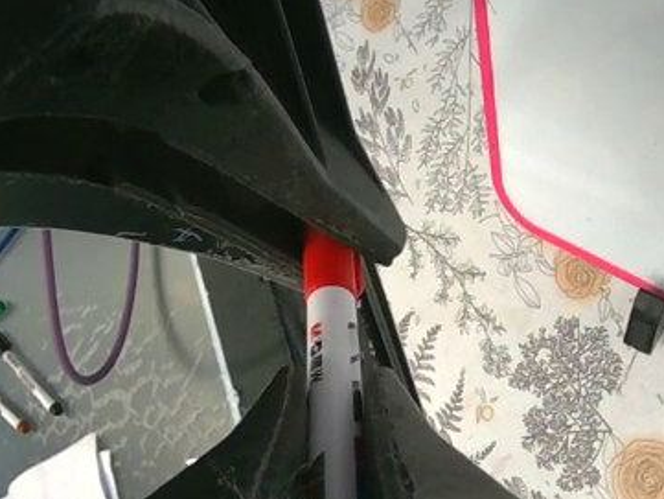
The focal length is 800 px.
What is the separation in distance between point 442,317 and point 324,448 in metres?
0.337

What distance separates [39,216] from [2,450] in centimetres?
67.9

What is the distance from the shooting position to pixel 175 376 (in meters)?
0.588

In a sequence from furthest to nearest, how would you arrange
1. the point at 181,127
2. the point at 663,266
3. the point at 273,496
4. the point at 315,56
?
the point at 663,266 → the point at 315,56 → the point at 181,127 → the point at 273,496

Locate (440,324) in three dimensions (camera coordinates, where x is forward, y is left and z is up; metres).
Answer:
(0.450, -0.061, -0.043)

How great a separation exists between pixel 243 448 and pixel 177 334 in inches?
19.89

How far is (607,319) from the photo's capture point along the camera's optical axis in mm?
389

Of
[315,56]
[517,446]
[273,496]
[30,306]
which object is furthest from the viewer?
[30,306]

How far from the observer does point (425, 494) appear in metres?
0.085

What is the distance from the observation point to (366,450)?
0.373ft

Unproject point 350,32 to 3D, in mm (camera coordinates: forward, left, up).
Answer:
(520, -12, 140)

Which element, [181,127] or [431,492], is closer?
[431,492]

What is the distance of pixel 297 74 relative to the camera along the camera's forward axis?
0.157 metres

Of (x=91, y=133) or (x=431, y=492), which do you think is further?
(x=91, y=133)

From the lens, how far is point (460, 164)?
454 mm

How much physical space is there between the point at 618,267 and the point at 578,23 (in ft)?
0.395

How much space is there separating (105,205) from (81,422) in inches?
22.41

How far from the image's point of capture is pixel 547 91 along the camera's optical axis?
1.066 feet

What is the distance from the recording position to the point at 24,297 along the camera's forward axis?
74.1 centimetres

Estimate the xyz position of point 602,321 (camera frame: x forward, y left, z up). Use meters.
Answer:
(0.390, -0.134, -0.036)

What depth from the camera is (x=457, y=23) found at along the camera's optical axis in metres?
0.467

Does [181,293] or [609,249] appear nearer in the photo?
[609,249]

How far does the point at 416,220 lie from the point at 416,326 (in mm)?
63
